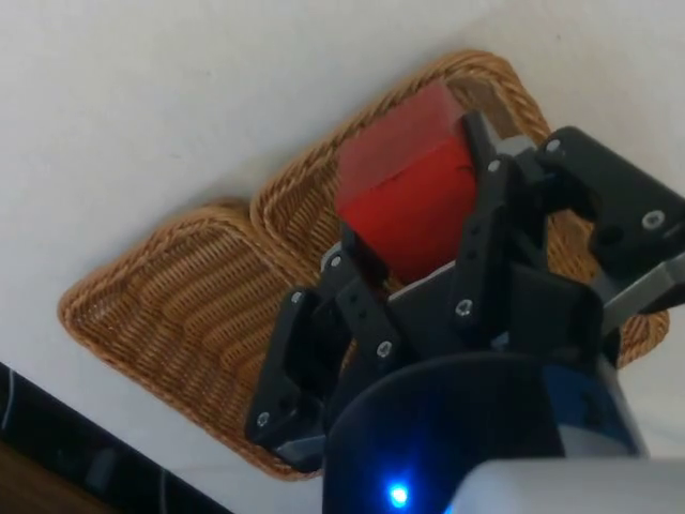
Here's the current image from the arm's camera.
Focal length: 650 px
Operator: From where this photo was taken, how far away is the point at column 11, row 27, in centimetres? Use a full sentence.
Robot: Along the camera's viewing axis, the point at column 11, row 27 is 43.4 cm out.
Operator: From where this photo was taken, how far away is the point at column 341, row 71, in centimetres? Use a full sentence.
Robot: Along the camera's viewing axis, the point at column 341, row 71 is 43.4 cm out.
Operator: From where this photo was taken, how far away is the point at column 16, row 51, in centimetres? Use a full sentence.
Robot: Along the camera's viewing axis, the point at column 16, row 51 is 44.5 cm out.
Operator: From where this photo was taken, how far away is the point at column 292, row 184, in centimetres? Use a full sentence.
Robot: Along the camera's viewing axis, the point at column 292, row 184 is 41.9 cm out.
Operator: From where this photo was taken, how far away is the point at column 271, row 189, in centimetres? Use a full sentence.
Robot: Along the camera's viewing axis, the point at column 271, row 189 is 41.8 cm out.
Operator: From where this photo was taken, how far away is the point at column 417, row 51, in centimetres? Use a full sentence.
Robot: Along the camera's viewing axis, the point at column 417, row 51 is 42.1 cm out.
Operator: distance camera the point at column 322, row 47
(Unit: centimetres) Use a full sentence.
Robot: The point at column 322, row 47 lies at roughly 42.5 cm from the camera.
